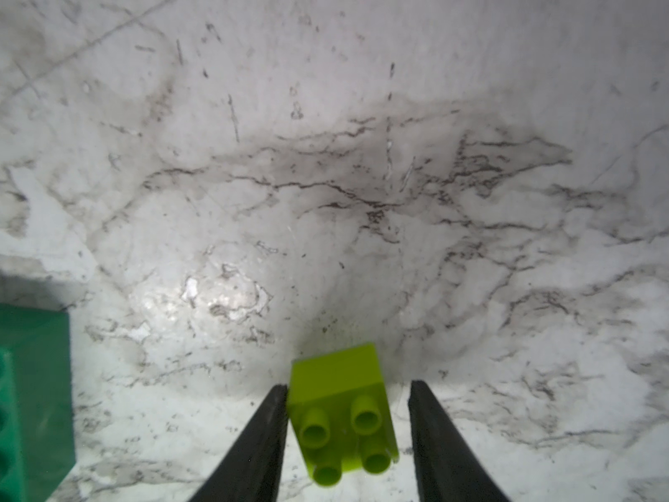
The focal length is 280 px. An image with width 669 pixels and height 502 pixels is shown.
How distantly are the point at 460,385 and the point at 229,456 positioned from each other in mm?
89

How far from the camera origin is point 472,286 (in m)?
0.102

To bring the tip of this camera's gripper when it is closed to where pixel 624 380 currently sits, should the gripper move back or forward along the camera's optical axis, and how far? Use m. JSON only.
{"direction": "forward", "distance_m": 0.020}

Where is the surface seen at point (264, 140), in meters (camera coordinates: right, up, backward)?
(-0.021, 0.032, -0.087)

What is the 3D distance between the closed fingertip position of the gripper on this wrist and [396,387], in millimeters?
26

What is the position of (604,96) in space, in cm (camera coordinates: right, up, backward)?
(8.7, 4.6, -8.5)

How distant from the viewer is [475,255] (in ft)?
0.324

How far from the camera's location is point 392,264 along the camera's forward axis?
0.325 feet

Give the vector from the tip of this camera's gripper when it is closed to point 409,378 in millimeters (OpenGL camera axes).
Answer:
(25, 1, -16)

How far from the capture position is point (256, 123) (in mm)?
86

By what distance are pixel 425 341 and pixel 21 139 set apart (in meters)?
0.143

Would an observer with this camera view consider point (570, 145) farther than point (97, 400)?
No

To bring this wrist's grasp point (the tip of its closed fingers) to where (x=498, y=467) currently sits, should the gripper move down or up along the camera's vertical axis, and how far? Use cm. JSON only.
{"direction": "down", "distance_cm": 4.4}

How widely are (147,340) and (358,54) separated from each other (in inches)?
4.48

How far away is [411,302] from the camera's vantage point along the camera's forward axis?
0.103 m

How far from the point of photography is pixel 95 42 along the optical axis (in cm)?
7.9

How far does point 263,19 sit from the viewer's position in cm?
7.8

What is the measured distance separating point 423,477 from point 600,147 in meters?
0.114

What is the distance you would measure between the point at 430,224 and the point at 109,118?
0.104 metres

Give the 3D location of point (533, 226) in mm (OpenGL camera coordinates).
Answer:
(71, 8, -96)

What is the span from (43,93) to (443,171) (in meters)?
0.120

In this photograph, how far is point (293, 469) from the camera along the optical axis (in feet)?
0.400

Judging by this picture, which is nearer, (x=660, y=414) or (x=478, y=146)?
(x=478, y=146)

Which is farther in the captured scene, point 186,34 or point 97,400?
point 97,400

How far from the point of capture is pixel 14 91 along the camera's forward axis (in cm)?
8.2
